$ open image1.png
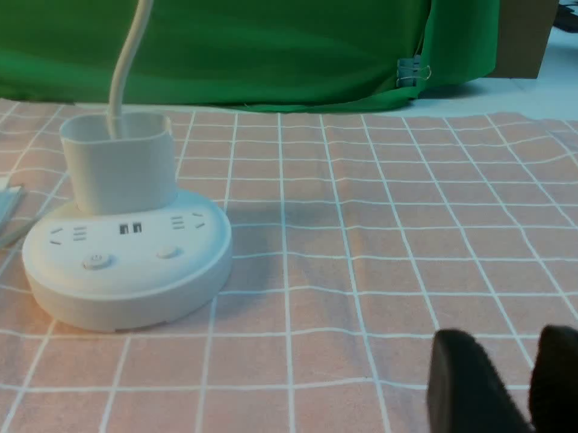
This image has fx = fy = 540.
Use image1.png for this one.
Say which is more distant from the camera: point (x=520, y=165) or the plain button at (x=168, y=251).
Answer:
Point (x=520, y=165)
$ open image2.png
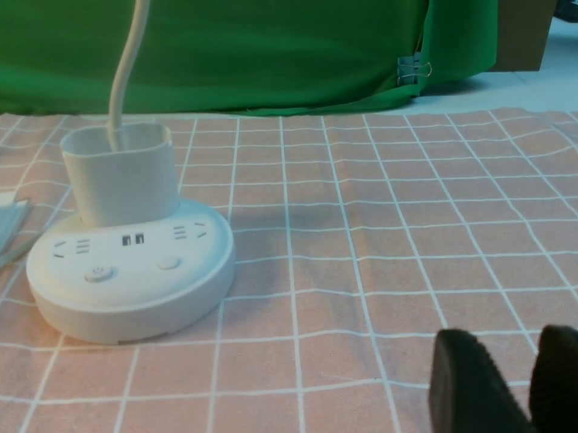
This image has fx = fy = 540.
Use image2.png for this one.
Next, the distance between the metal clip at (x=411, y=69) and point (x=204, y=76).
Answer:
23.3 centimeters
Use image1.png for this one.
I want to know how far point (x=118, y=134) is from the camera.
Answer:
36.2 centimeters
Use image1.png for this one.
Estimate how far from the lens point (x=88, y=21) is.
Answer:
57.3 centimeters
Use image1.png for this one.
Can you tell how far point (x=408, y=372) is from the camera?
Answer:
31.0 centimeters
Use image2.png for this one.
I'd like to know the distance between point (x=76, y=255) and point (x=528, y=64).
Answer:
63.7 centimeters
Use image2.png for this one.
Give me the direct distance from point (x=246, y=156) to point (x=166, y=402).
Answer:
28.8 centimeters
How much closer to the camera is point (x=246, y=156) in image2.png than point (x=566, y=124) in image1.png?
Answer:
9.1 centimeters
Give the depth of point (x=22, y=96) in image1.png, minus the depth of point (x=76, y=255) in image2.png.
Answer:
25.5 centimeters
